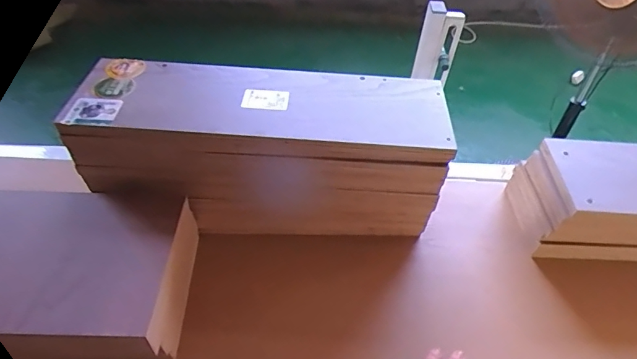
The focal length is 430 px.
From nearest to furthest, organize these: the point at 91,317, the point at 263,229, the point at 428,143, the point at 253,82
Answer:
the point at 91,317, the point at 428,143, the point at 253,82, the point at 263,229

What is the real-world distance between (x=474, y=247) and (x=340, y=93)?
0.327 meters

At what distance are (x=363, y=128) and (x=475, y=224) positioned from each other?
0.296 metres

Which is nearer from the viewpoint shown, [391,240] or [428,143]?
[428,143]

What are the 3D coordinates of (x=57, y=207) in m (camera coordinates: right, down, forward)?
(-0.334, 0.036, 0.552)

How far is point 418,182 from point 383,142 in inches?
3.33

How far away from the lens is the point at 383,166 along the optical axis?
0.564 meters

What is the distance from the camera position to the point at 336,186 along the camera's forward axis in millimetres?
603

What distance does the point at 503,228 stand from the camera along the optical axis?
0.725 metres

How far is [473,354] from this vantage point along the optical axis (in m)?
0.567

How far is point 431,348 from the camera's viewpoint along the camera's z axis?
56.6 centimetres

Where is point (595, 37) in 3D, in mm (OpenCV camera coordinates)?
(932, -477, 1453)

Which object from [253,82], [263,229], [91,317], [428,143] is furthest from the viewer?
[263,229]

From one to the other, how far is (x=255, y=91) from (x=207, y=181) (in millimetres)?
140

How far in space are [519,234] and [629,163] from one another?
18.8cm

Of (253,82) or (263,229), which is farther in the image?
(263,229)

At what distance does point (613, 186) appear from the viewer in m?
0.608

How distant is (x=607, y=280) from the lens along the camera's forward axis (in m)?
0.651

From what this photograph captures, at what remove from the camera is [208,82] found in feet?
1.994

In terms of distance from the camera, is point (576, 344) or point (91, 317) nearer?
point (91, 317)

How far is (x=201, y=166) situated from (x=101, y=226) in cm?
14.3

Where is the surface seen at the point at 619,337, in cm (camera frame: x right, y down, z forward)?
(41.3, 21.6, 59.4)

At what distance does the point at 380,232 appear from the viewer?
692 millimetres
